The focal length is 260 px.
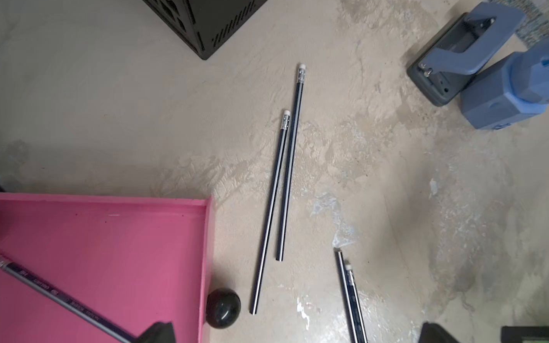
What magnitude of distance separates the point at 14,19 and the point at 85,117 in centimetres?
10.4

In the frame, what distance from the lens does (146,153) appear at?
0.26m

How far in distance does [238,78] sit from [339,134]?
0.376 ft

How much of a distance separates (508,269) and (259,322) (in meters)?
0.28

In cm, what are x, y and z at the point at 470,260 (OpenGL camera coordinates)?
(21.9, -9.3, -26.0)

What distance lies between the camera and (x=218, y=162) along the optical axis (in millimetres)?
260

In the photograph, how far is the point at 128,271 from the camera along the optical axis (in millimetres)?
240

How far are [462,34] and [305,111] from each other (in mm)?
200

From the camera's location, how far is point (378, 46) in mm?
290

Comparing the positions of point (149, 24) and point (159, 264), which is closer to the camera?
point (159, 264)

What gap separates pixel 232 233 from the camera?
0.822 feet

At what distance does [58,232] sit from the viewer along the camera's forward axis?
240 mm

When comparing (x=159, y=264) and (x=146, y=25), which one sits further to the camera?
(x=146, y=25)

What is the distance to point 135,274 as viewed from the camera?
0.786 ft

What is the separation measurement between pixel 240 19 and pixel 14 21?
20.0 cm

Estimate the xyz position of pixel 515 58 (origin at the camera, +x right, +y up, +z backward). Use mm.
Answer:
(229, 100, -229)

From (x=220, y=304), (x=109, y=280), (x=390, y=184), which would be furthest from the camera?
(x=390, y=184)

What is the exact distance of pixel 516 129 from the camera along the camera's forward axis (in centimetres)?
28.7

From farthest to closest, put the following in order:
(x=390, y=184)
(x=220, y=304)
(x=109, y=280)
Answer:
1. (x=390, y=184)
2. (x=109, y=280)
3. (x=220, y=304)

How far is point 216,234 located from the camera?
250 mm

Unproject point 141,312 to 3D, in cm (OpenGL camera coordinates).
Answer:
(-11.6, -11.8, -23.6)

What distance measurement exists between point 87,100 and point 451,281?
1.312 feet

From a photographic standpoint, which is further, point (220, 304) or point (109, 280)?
point (109, 280)
